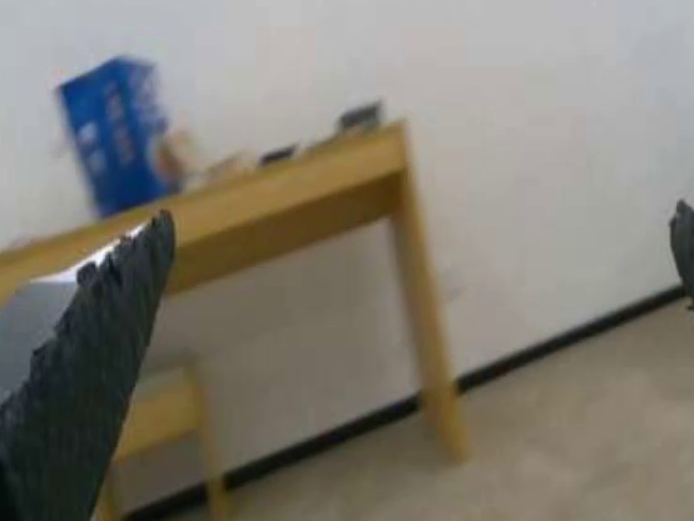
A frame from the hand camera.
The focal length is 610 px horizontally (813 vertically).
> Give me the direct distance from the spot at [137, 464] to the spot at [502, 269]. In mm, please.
1412 mm
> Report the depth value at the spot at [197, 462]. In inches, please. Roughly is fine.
85 in
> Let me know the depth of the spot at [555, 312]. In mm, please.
2337 mm
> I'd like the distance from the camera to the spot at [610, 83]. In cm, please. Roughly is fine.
232 cm
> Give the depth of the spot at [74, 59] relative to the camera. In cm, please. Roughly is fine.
204 cm
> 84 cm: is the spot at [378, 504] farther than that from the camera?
yep
